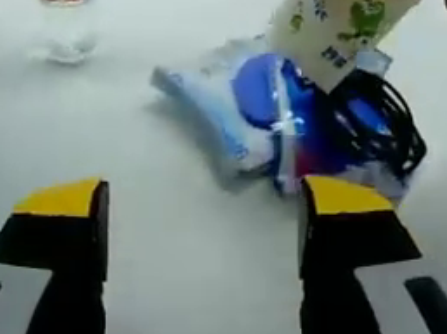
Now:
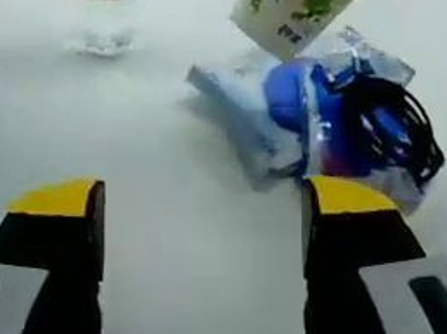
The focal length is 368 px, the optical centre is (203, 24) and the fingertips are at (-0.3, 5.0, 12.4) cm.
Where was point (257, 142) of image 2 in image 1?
[226, 143]
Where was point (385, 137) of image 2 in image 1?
[361, 130]
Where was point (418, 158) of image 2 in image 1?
[400, 150]
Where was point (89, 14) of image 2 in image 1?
[49, 22]
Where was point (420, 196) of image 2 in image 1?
[402, 190]
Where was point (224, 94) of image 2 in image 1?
[188, 95]
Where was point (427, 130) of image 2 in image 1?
[407, 120]
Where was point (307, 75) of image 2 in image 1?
[277, 70]
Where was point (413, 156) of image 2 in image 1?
[394, 149]
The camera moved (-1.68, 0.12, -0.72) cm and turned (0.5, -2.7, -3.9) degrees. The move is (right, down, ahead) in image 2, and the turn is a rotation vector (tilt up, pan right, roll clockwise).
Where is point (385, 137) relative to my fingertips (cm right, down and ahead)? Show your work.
Same point in image 1: (361, 130)
Lens distortion: too large to triangulate
Depth by eye ≈ 24.6 cm
Right of the camera ≈ 13.8 cm
Down from the camera ≈ 8.6 cm
Offset = (right, down, depth) - fingertips = (13.8, 8.6, 24.6) - (-0.3, 5.0, 12.4) = (14.1, 3.6, 12.2) cm
Is that point where the fingertips would close? no
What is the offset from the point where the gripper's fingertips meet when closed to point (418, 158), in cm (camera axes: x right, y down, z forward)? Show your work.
Same point in image 1: (400, 150)
Lens distortion: too large to triangulate
Depth by eye ≈ 25.3 cm
Right of the camera ≈ 17.9 cm
Down from the camera ≈ 11.1 cm
Offset = (right, down, depth) - fingertips = (17.9, 11.1, 25.3) - (-0.3, 5.0, 12.4) = (18.2, 6.1, 12.9) cm
Is that point where the fingertips would close? no
